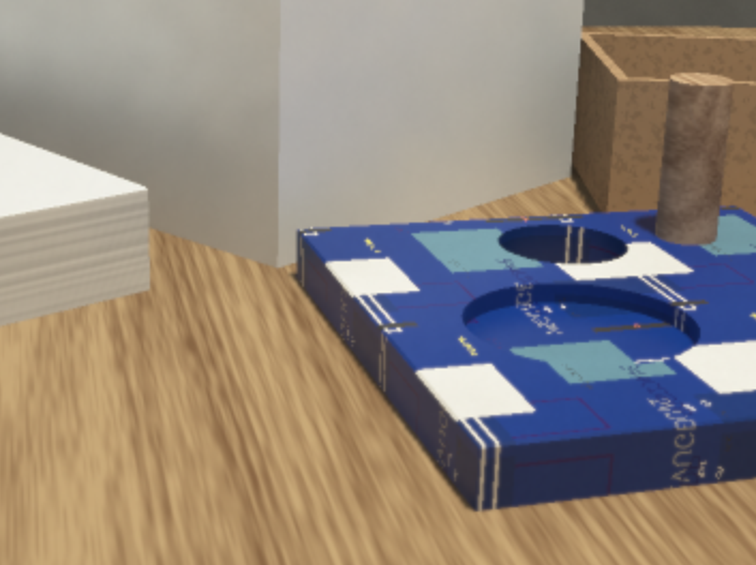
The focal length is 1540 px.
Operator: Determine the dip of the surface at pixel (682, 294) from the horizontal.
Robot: 0 deg.
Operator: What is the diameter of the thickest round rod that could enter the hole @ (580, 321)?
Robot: 1.8 in.
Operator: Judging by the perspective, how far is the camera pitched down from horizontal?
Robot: 19 deg.
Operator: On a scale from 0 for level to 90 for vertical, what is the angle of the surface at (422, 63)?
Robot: 90 deg.
